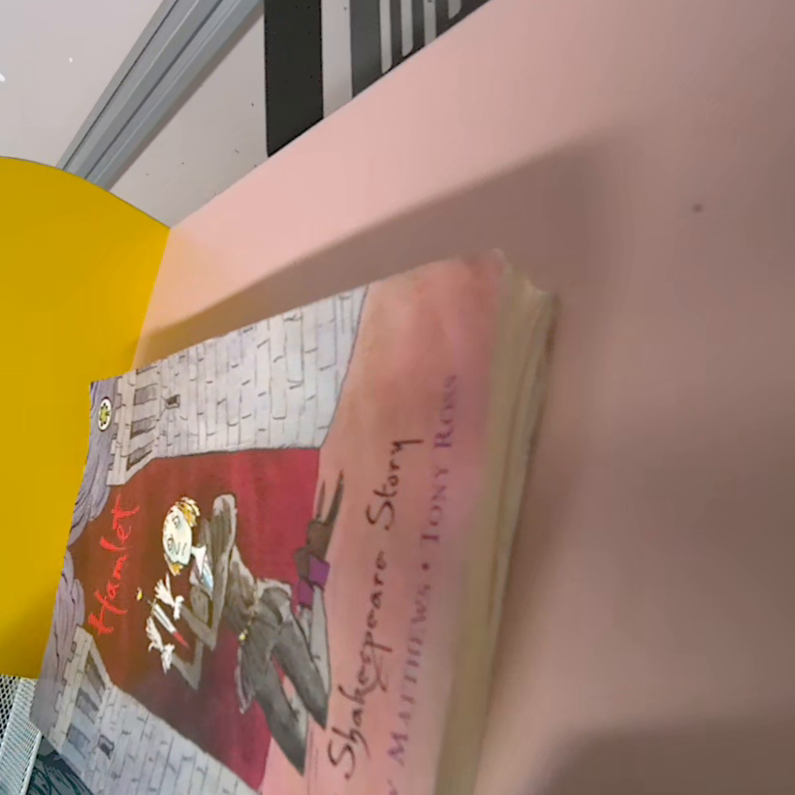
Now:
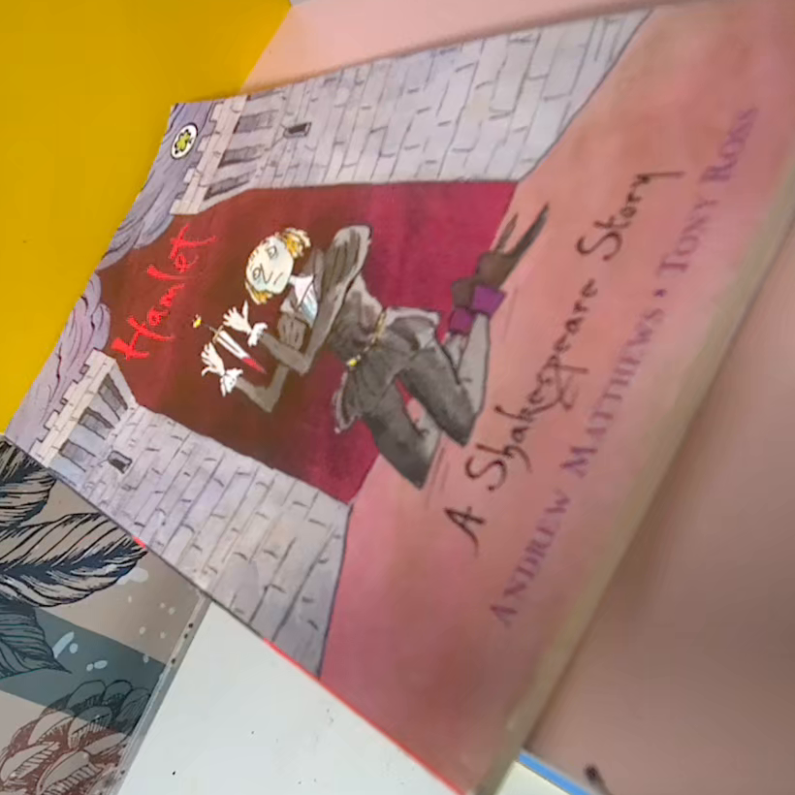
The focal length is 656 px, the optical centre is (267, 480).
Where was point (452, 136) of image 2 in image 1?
[269, 405]
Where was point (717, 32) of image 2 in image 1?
[424, 310]
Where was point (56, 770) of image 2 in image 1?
out of view
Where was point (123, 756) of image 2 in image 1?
out of view
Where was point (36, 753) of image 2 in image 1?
out of view
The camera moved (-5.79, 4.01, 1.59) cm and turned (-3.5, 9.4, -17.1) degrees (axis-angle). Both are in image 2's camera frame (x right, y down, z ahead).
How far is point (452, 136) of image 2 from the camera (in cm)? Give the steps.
In image 1: (269, 405)
Lens distortion: small, but non-square pixels can throw off triangulation
Depth ≈ 14.4 cm
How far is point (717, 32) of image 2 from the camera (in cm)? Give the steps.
In image 1: (424, 310)
Lens distortion: small, but non-square pixels can throw off triangulation
Depth ≈ 11.0 cm
